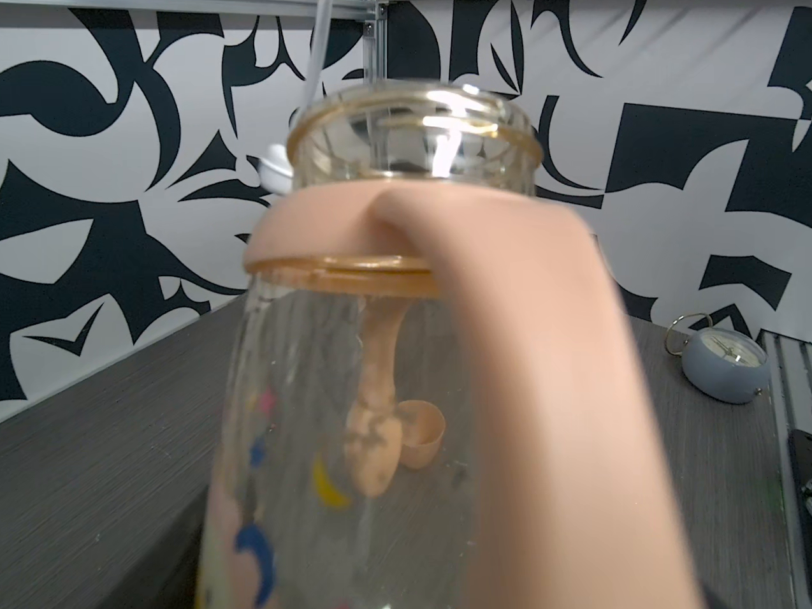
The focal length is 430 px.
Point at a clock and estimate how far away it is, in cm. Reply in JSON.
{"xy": [726, 364], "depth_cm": 50.6}
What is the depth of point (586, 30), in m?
0.66
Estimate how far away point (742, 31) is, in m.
0.56
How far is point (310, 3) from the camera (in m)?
0.69
